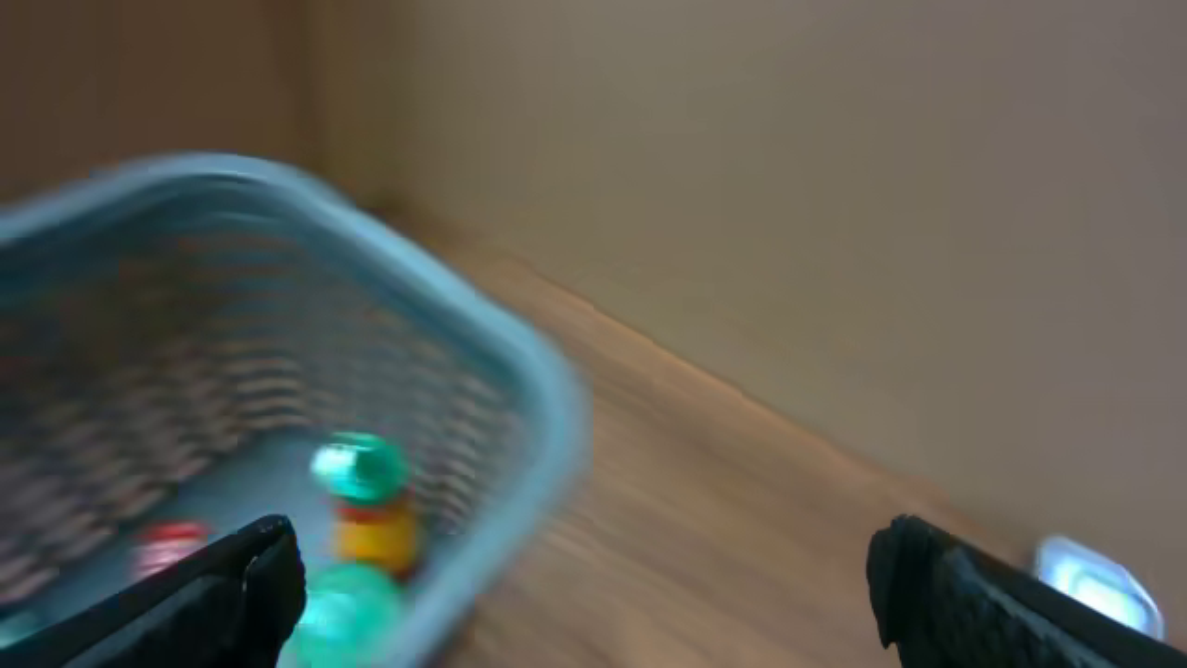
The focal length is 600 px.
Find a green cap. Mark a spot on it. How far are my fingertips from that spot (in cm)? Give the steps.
Where the fingertips would meet: at (588, 548), depth ≈ 9.5 cm
Green cap: at (360, 470), depth ≈ 34.9 cm
Forward = object depth - fingertip depth = 34.9 - 9.5 = 25.4 cm
Right of the fingertips ≈ -13.5 cm
Down from the fingertips ≈ 4.4 cm
Distance = sqrt(forward^2 + right^2 + down^2) = sqrt(25.4^2 + (-13.5)^2 + 4.4^2) = 29.1 cm
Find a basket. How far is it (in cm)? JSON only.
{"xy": [232, 325], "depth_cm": 41.4}
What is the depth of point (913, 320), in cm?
53.7
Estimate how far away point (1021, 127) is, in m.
0.410
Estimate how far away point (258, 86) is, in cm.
60.8
